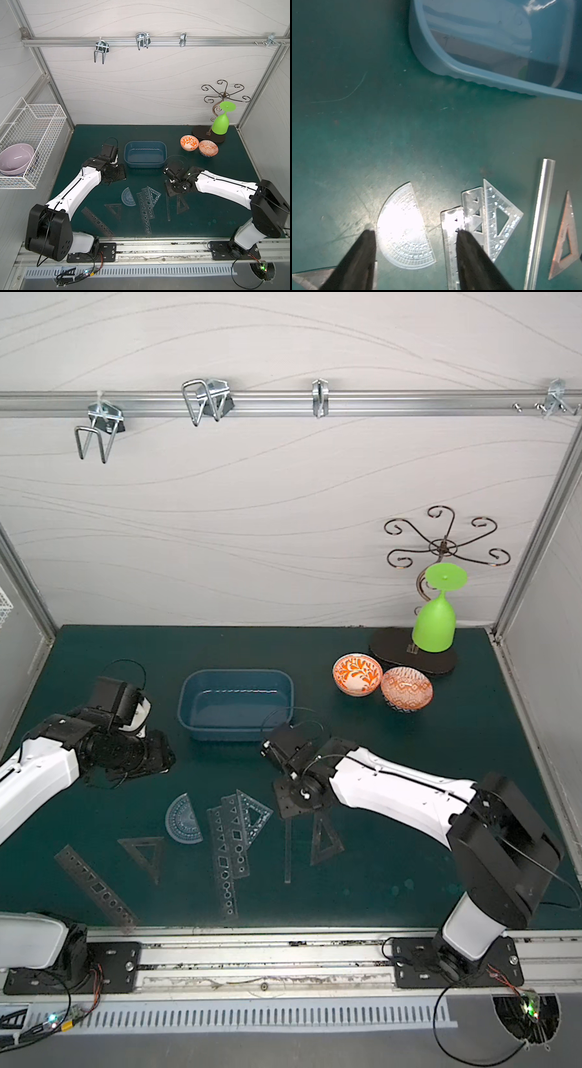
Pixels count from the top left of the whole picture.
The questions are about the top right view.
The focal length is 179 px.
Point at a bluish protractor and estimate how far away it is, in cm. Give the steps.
Position in the image: (401, 206)
Endpoints: (389, 195), (412, 269)
Size in the image = √((412 - 389)² + (269 - 195)²) = 77 px
Physical size ≈ 9.5 cm
Distance = focal length × physical size / size in the image = 179 × 9.5 / 77 = 22.1 cm
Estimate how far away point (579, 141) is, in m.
0.277
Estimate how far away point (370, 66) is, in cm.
18.3
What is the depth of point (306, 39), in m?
0.166
